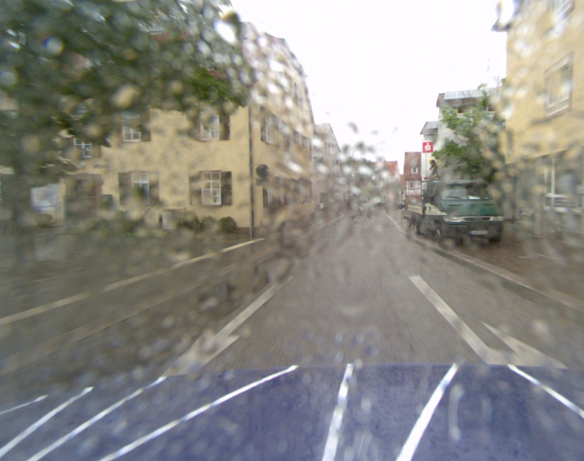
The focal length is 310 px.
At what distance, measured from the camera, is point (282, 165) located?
57.2 ft

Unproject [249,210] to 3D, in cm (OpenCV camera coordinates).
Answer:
(-177, -93, 1452)

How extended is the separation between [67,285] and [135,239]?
680 centimetres

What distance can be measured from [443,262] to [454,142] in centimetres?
1874

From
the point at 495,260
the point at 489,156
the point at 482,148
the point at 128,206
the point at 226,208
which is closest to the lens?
the point at 495,260

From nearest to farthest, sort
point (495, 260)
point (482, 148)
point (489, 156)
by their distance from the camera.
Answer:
point (495, 260), point (482, 148), point (489, 156)

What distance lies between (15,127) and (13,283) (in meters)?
3.22

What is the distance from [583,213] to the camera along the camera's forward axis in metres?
8.14

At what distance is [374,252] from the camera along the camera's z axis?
1006 centimetres

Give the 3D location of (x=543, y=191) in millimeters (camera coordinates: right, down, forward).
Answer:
(9895, -1495, 10656)

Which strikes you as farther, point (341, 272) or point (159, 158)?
point (159, 158)

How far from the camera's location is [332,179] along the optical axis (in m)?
59.8

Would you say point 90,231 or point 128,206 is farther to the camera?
point 128,206

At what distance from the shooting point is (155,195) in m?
15.6

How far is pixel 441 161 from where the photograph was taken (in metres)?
23.3

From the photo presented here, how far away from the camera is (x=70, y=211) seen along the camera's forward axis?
1491cm

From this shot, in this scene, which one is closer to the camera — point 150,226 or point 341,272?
point 341,272

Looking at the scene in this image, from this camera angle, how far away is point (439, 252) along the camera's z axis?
359 inches

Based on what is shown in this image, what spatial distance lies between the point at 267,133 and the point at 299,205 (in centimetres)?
636

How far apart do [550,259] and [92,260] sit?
604 inches

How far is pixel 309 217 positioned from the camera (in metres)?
23.1

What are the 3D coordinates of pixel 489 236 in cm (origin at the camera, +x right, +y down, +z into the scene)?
(596, 21, 855)

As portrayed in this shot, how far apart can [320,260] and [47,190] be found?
6226 millimetres
